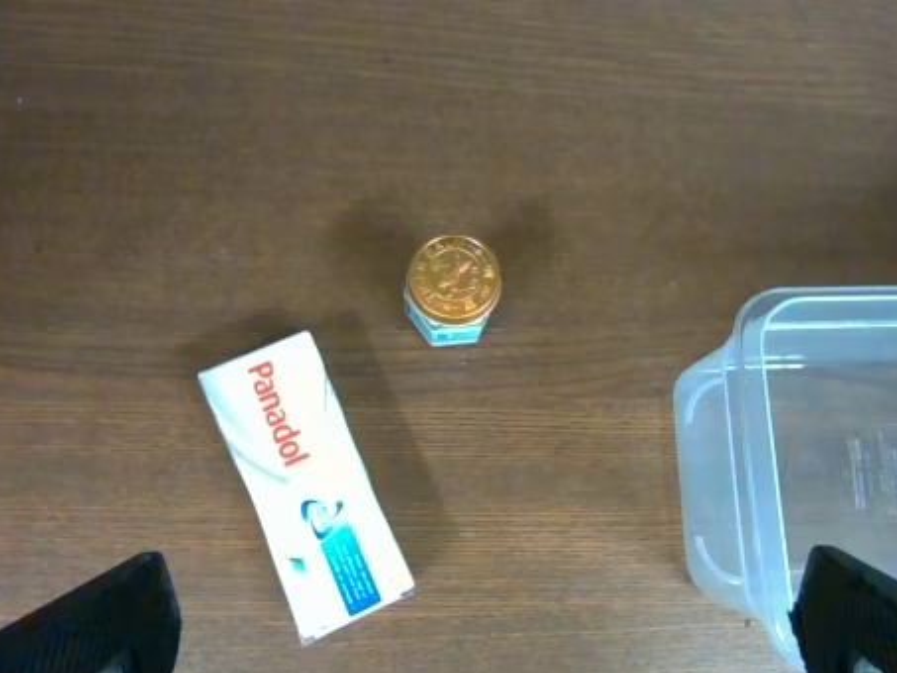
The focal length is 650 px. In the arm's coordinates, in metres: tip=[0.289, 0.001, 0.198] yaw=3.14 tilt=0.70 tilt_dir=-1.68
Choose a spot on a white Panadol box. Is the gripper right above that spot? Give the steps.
White Panadol box: at (303, 481)
Going straight down, the gripper lands at: (452, 536)
Gap right in the image: about -0.063 m
Gap up in the image: about 0.023 m
Image right, in the arm's axes = (cos(yaw), sin(yaw)) = (cos(3.14), sin(3.14)) = (-1.000, 0.002)
Image up, in the arm's axes = (-sin(yaw), cos(yaw)) = (-0.002, -1.000)
Move = gap right * image right + gap up * image up = -0.063 * (-1.000, 0.002) + 0.023 * (-0.002, -1.000) = (0.063, -0.023) m
Goal = tip + move = (0.289, 0.001) + (0.063, -0.023) = (0.352, -0.022) m
Length of the move = sqrt(0.063^2 + (-0.023)^2) = 0.067 m
Lined up (within 0.02 m)? 0.067 >= 0.02, so no
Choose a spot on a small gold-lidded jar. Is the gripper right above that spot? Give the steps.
Small gold-lidded jar: at (450, 288)
Going straight down, the gripper lands at: (452, 536)
Gap right in the image: about -0.004 m
Gap up in the image: about 0.103 m
Image right, in the arm's axes = (cos(yaw), sin(yaw)) = (cos(3.14), sin(3.14)) = (-1.000, 0.002)
Image up, in the arm's axes = (-sin(yaw), cos(yaw)) = (-0.002, -1.000)
Move = gap right * image right + gap up * image up = -0.004 * (-1.000, 0.002) + 0.103 * (-0.002, -1.000) = (0.004, -0.103) m
Goal = tip + move = (0.289, 0.001) + (0.004, -0.103) = (0.293, -0.102) m
Length of the move = sqrt(0.004^2 + (-0.103)^2) = 0.103 m
Lined up (within 0.02 m)? 0.103 >= 0.02, so no
